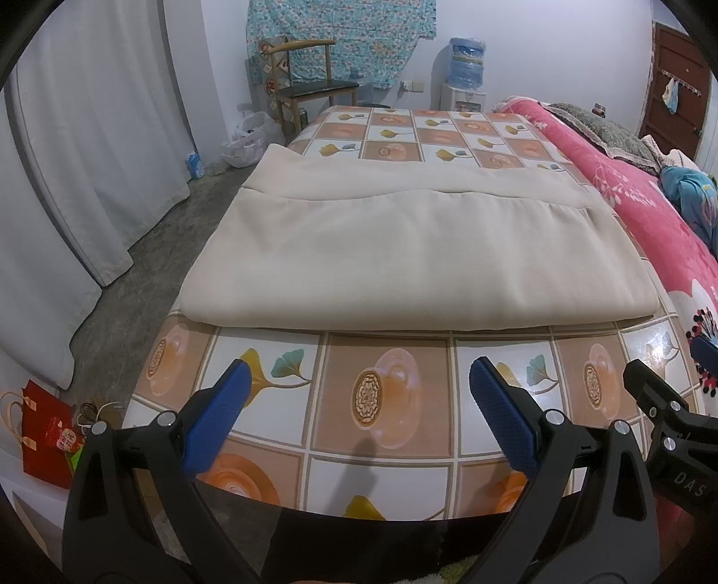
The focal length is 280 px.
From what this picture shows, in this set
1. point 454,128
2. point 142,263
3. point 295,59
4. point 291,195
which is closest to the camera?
point 291,195

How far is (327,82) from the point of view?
1.327 metres

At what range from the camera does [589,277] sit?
0.638 feet

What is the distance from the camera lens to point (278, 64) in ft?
4.437

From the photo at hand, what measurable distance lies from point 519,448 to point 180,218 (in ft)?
5.100

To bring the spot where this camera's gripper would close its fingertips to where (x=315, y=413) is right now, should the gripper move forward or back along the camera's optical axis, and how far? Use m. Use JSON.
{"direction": "forward", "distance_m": 0.046}

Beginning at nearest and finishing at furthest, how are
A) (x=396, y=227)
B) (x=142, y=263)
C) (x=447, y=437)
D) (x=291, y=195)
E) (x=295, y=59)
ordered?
(x=447, y=437), (x=396, y=227), (x=291, y=195), (x=142, y=263), (x=295, y=59)

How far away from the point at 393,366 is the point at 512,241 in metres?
0.150

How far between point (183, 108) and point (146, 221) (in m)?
0.868

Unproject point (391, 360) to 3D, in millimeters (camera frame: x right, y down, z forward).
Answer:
(22, 56, 201)

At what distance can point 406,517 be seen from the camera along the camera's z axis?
12.9 cm

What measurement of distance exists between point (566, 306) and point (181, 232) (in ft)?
4.648

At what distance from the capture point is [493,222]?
22.9 cm

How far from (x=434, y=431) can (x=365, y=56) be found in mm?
2205

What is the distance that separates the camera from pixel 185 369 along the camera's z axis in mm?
194

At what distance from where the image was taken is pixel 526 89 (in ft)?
4.750

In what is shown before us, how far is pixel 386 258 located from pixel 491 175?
0.198m

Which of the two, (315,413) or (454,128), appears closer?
(315,413)

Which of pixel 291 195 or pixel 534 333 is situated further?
pixel 291 195

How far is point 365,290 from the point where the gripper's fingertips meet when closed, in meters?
0.075

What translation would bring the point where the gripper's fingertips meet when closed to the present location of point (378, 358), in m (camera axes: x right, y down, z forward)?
(0.013, 0.020, 0.072)

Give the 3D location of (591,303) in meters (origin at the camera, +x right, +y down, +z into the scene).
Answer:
(0.204, 0.016, 0.182)

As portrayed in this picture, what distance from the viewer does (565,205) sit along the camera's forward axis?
0.859 ft

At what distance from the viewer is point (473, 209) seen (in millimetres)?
237

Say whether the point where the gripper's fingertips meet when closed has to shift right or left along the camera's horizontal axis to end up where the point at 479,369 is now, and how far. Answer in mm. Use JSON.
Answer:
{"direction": "right", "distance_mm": 47}

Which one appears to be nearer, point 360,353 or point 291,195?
point 360,353

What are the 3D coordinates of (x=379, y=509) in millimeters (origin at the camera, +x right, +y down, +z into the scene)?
(11, 144, 134)
